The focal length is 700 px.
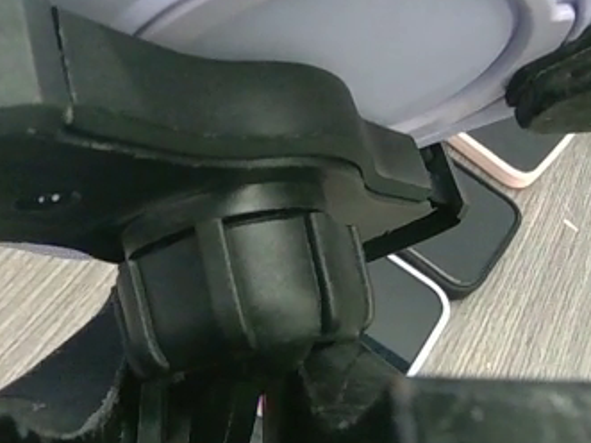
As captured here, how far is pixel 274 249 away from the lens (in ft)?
0.243

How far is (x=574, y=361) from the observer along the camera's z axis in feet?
1.107

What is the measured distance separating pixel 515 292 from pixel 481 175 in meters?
0.064

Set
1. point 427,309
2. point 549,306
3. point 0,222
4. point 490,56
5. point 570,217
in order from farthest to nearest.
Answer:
point 570,217, point 549,306, point 427,309, point 490,56, point 0,222

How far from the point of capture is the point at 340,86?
0.259 feet

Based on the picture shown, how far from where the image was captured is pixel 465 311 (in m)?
0.338

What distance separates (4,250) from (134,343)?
0.801 feet

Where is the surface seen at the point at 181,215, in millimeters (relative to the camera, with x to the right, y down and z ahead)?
(-12, -1, 73)

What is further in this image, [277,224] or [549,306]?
[549,306]

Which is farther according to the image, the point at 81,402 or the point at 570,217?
the point at 570,217

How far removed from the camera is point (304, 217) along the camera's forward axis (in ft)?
0.253

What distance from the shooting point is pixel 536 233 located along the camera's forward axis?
1.249 feet

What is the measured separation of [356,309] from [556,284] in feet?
1.010

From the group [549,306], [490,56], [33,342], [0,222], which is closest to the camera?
[0,222]

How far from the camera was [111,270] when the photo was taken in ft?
0.989

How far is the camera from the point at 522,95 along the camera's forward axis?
0.091 m

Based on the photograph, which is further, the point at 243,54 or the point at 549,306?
the point at 549,306

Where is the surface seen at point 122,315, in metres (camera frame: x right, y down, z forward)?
(-0.019, 0.010, 0.076)

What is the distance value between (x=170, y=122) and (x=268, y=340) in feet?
0.085

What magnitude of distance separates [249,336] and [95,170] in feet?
0.078

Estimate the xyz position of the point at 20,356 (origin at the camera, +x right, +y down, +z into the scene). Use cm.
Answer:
(-10.8, 5.3, 26.9)

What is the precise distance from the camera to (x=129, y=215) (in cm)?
7.3

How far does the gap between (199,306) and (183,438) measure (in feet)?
0.113
